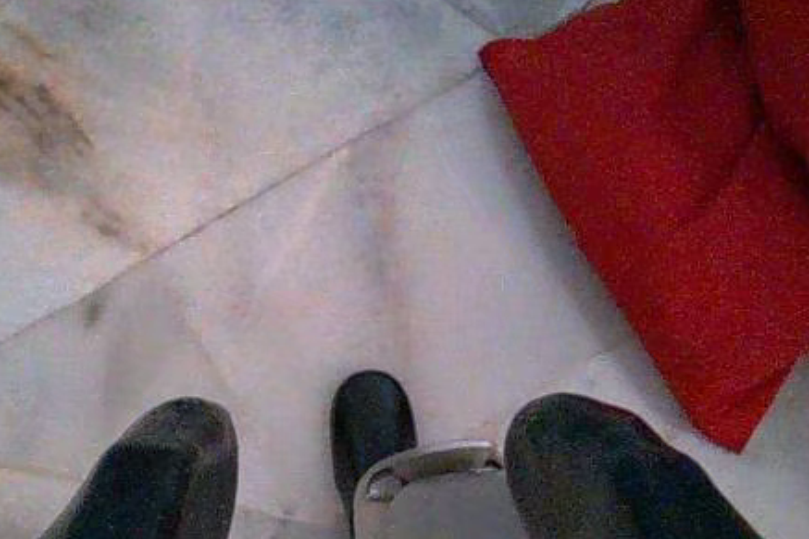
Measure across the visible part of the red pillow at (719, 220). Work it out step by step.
True size ~ 31.6 cm
Edge pixels: (603, 5), (795, 361)
Size in pixels = sqrt((795 - 603)**2 + (361 - 5)**2) = 404 px
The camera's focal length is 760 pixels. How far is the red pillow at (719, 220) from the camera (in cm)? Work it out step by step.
Distance from the camera = focal length * true size / size in pixels = 760 * 31.6 / 404 = 59.4 cm
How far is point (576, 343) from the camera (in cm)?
64.0
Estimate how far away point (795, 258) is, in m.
0.544
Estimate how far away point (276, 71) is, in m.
0.653
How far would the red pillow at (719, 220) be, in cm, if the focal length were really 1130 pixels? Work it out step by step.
Distance from the camera = focal length * true size / size in pixels = 1130 * 31.6 / 404 = 88.4 cm
